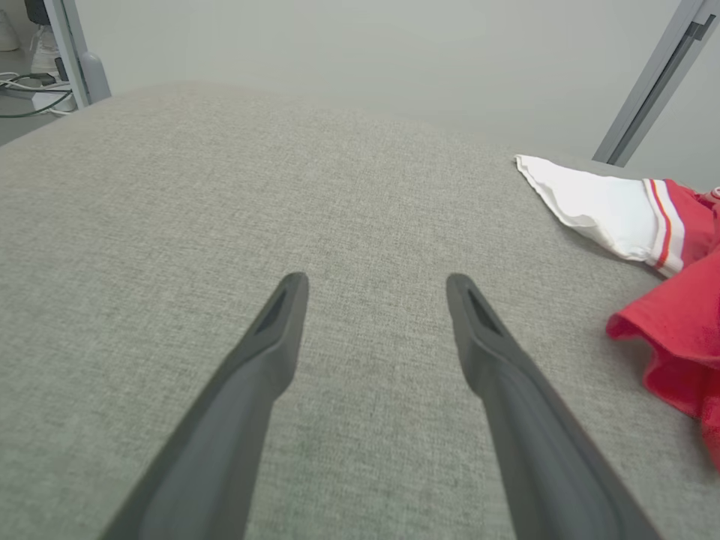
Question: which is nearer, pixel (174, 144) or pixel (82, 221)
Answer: Pixel (82, 221).

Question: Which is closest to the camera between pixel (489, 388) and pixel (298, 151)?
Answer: Pixel (489, 388).

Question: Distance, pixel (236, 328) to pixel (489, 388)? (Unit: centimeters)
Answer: 11.6 centimetres.

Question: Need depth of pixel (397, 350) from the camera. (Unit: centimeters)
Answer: 15.7 centimetres.

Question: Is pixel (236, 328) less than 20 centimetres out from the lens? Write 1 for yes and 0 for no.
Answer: 1

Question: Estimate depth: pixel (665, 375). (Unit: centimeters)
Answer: 15.1 centimetres.

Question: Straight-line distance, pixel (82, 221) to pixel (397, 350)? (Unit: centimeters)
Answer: 17.9 centimetres.

